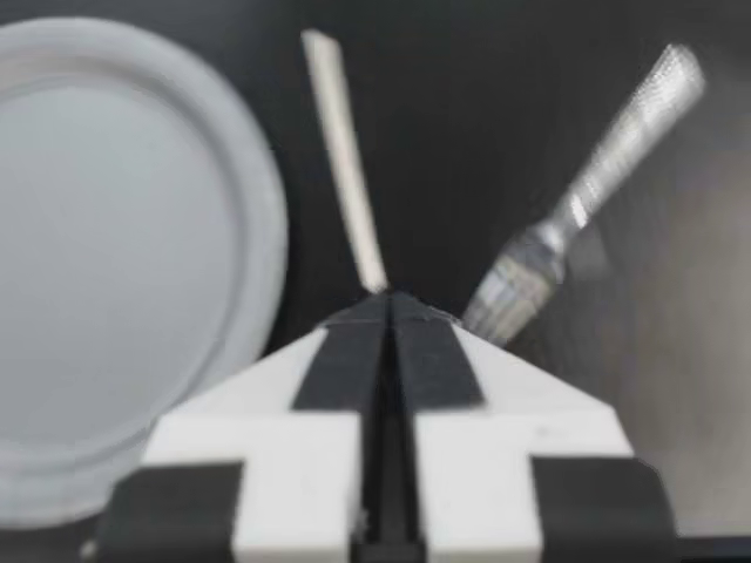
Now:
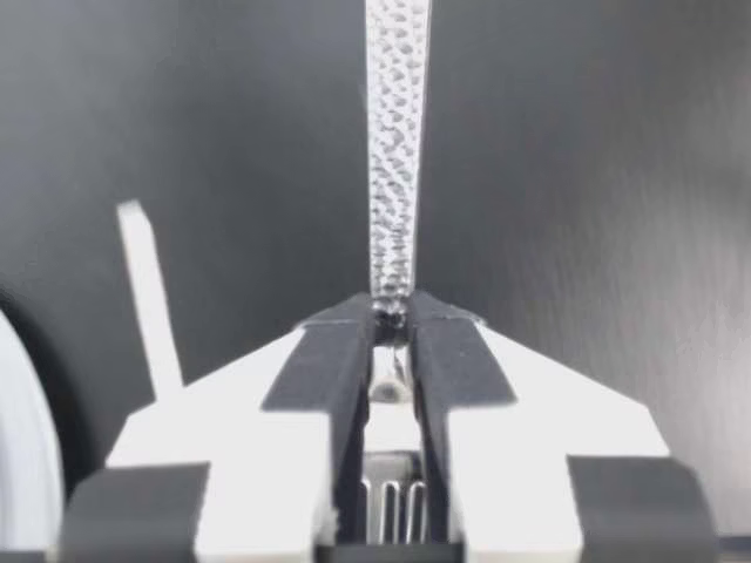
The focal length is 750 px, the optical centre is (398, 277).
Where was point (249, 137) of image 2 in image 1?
out of view
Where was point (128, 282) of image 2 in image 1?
[311, 80]
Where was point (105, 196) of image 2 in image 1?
[292, 19]
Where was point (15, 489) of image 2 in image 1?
[250, 207]
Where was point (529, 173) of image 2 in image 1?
[594, 18]
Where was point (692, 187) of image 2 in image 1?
[705, 34]
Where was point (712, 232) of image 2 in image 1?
[715, 66]
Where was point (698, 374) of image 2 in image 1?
[694, 158]
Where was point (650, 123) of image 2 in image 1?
out of view
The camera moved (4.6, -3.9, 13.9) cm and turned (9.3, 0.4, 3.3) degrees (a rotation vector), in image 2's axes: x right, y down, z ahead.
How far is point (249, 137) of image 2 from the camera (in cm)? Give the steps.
In image 1: out of view, so can't triangulate
Estimated depth ≈ 29.3 cm
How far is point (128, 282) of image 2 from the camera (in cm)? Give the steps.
In image 1: (311, 80)
Lens distortion: small
Corrected for the turn = (311, 80) rotated by (-9.3, -0.4, -3.3) degrees = (301, 211)
Parallax in x = 301 - 128 = 173 px
Pixels from centre = 301 - 398 = -97 px
Depth = (focal length · move right - pixels from centre · move ahead) / parallax = (750 · 4.6 - (-97) · 13.9) / 173 = (3450 - (-1348.3)) / 173 = 4798.3 / 173 = 27.7 cm
